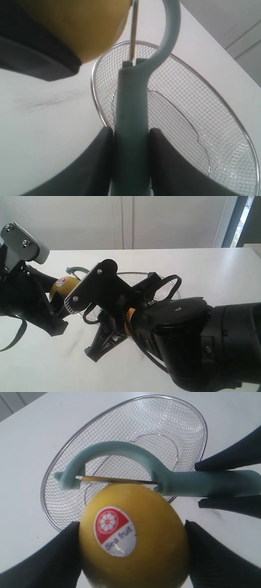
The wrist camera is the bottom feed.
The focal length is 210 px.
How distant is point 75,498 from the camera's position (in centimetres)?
38.8

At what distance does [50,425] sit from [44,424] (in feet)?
0.05

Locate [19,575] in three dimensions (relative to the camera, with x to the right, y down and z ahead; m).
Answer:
(-0.039, 0.029, 0.075)

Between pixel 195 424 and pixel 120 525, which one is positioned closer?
pixel 120 525

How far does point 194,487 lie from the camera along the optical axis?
0.430ft

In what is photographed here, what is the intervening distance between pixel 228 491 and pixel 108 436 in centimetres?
33.5

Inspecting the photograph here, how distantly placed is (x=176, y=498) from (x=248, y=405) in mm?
272

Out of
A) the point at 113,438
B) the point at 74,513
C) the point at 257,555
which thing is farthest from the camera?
the point at 113,438

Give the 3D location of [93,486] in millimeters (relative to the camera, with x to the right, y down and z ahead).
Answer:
(-70, -7, 396)

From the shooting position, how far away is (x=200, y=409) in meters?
0.46

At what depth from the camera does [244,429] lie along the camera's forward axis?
41.0 cm

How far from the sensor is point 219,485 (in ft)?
0.43

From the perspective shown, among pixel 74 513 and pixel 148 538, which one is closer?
pixel 148 538

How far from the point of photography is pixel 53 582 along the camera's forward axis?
3.31 inches

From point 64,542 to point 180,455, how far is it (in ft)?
1.10

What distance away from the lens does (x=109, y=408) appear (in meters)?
0.41

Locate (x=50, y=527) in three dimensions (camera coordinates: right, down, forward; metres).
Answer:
(-0.137, 0.063, 0.365)

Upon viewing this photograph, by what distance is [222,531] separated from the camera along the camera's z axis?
1.029ft

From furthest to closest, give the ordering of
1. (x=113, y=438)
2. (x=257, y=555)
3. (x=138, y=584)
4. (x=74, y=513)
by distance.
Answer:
(x=113, y=438)
(x=74, y=513)
(x=257, y=555)
(x=138, y=584)

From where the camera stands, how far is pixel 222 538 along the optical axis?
1.010 feet

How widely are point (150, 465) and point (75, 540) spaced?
0.06 m

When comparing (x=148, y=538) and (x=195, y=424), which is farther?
(x=195, y=424)

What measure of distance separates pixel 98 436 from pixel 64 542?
0.35 meters
